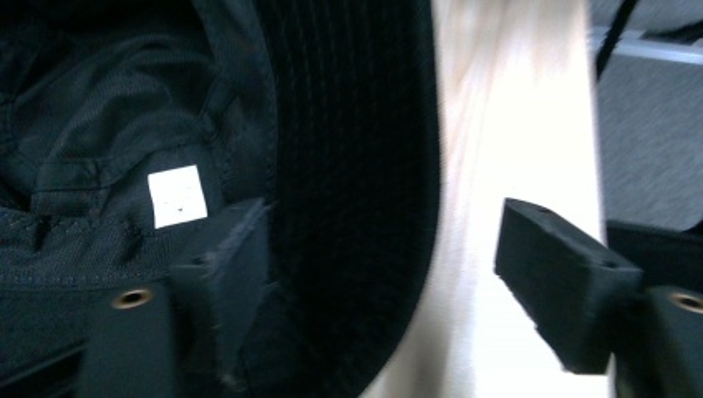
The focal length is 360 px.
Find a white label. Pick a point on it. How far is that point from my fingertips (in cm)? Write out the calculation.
Where the fingertips would meet: at (384, 219), depth: about 11.2 cm
White label: at (178, 198), depth: about 16.0 cm
Forward = object depth - fingertip depth = 16.0 - 11.2 = 4.8 cm
Right of the fingertips: about -8.8 cm
Down from the fingertips: about -0.7 cm
Distance = sqrt(forward^2 + right^2 + down^2) = sqrt(4.8^2 + (-8.8)^2 + (-0.7)^2) = 10.0 cm
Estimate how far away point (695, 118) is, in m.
0.992
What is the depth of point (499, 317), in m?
0.137
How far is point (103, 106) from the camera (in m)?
0.173
